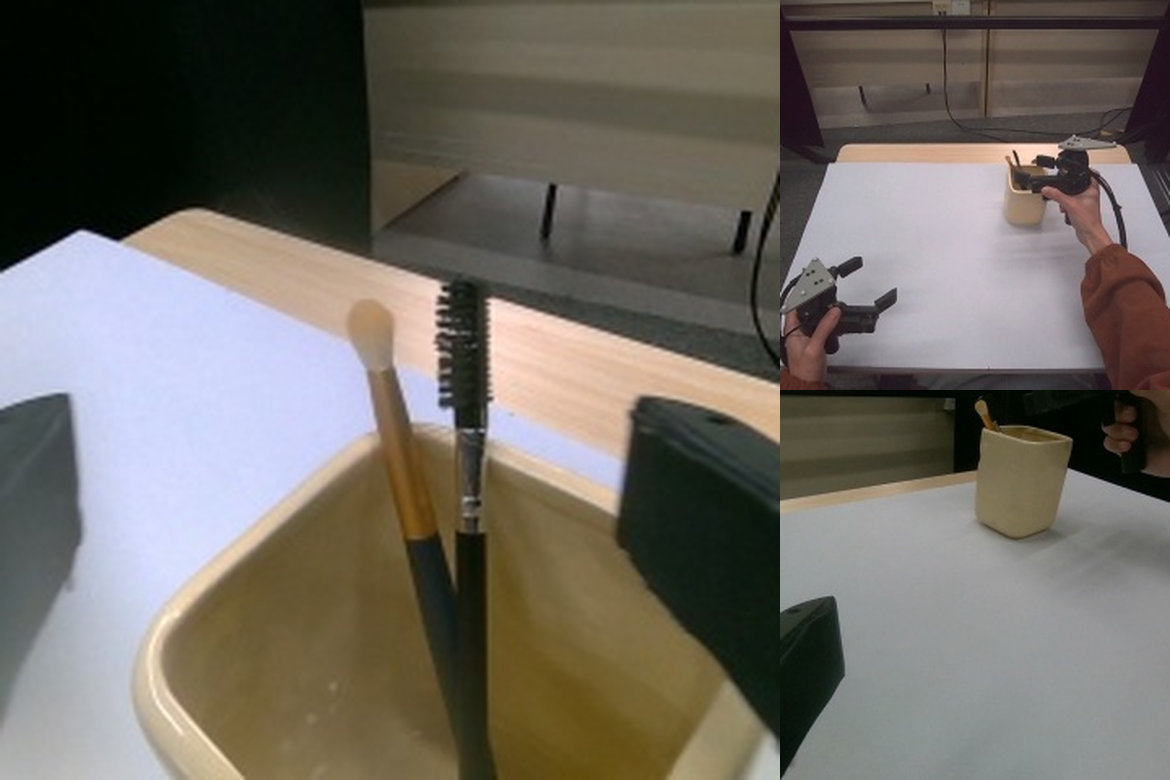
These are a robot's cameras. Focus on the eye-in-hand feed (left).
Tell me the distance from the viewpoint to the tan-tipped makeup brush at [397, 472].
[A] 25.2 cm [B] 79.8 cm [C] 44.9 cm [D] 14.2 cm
[D] 14.2 cm
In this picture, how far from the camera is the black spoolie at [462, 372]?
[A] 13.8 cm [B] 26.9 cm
[A] 13.8 cm
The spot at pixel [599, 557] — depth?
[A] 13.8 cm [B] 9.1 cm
[A] 13.8 cm
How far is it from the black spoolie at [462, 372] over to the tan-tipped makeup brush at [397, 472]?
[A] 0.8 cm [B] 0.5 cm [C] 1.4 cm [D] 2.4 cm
[D] 2.4 cm
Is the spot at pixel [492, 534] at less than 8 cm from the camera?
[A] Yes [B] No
[B] No
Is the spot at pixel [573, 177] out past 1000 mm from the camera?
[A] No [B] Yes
[B] Yes
